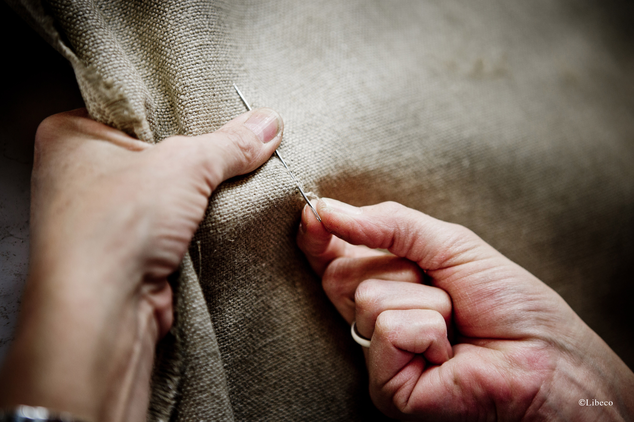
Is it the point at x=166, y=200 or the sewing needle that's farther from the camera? the sewing needle
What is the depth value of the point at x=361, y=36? 22.3 cm
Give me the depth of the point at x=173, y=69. 16.6 cm
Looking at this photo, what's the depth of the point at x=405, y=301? 17.4 cm
